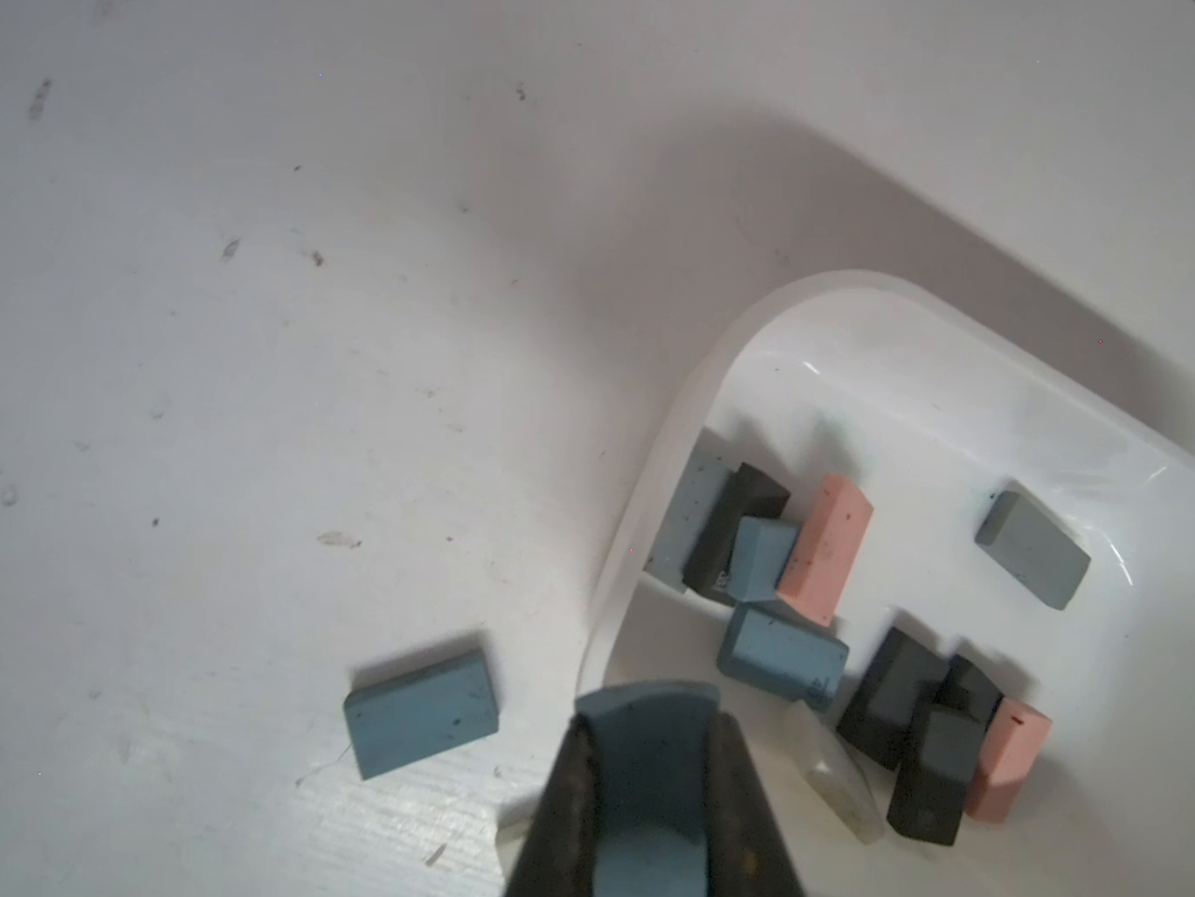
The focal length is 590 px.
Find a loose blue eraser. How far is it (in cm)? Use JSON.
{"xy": [424, 717], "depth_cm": 19.0}
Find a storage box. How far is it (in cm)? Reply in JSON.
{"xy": [1163, 764], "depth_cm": 22.3}
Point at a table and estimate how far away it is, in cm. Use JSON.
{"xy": [166, 354], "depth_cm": 18.2}
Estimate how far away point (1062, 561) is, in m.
0.24
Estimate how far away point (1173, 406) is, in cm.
26.3
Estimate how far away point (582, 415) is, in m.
0.21
